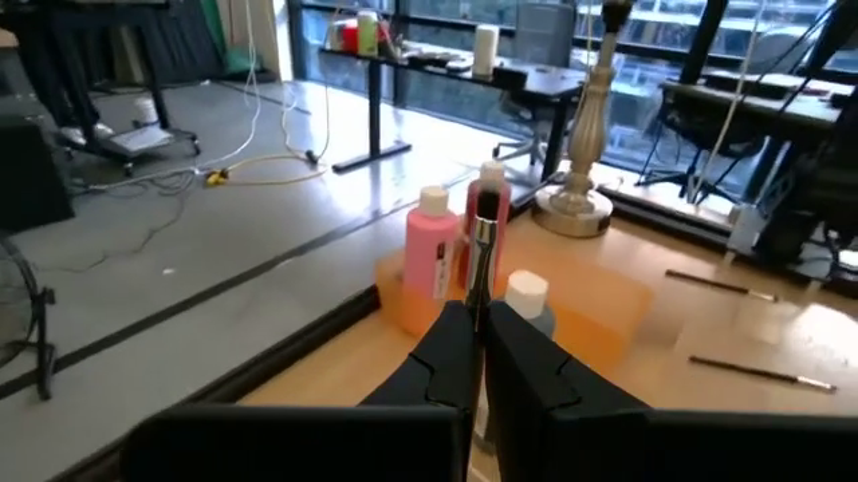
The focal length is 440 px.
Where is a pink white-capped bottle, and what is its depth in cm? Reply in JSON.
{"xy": [433, 221], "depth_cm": 40.7}
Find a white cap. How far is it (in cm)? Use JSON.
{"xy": [526, 296], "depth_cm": 28.7}
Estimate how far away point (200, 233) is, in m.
2.152
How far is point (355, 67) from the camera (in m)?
4.326
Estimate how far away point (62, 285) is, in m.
1.743
